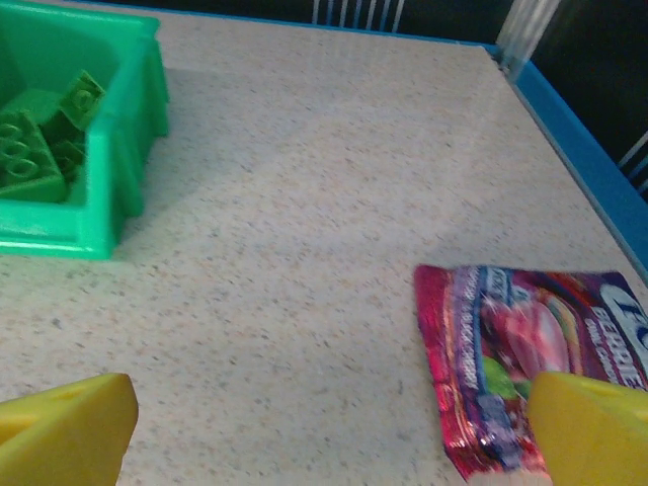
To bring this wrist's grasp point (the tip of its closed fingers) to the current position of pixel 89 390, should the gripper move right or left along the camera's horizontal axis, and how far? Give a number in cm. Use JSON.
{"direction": "left", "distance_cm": 4.9}

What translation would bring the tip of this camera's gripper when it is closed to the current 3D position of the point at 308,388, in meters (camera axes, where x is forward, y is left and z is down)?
(0.117, 0.011, 0.040)

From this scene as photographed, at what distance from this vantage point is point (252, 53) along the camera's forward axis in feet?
1.42

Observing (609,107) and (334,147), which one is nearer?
(334,147)

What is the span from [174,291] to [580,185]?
0.36 meters

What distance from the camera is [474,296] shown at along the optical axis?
8.86 inches

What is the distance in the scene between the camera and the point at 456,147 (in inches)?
14.58

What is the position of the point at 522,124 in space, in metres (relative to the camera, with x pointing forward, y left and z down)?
(0.415, -0.208, -0.130)

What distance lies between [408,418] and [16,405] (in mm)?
178

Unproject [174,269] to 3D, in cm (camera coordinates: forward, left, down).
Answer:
(24.6, 9.4, 1.4)

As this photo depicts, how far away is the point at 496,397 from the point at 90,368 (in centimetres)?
20.5

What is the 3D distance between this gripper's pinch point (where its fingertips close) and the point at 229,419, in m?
0.12

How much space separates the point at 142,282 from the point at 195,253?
0.120ft

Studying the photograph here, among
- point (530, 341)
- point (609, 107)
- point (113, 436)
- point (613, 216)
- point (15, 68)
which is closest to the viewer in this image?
point (113, 436)

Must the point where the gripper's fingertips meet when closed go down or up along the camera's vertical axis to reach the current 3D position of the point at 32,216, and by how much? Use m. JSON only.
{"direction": "up", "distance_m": 0.051}

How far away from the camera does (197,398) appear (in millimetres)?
200

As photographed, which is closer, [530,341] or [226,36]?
[530,341]

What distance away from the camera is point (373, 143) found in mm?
356

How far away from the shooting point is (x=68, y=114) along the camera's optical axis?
10.38 inches

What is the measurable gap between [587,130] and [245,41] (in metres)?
0.40

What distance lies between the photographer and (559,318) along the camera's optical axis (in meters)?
0.22

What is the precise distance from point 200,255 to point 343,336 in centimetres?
10.5

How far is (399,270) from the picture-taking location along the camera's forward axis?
0.27 meters

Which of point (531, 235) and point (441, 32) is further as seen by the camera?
point (441, 32)

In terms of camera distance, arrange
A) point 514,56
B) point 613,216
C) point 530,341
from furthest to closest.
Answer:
point 514,56
point 613,216
point 530,341

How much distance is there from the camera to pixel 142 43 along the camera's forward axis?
26.2 centimetres

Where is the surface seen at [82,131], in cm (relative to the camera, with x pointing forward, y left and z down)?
(27.4, 17.0, -8.1)
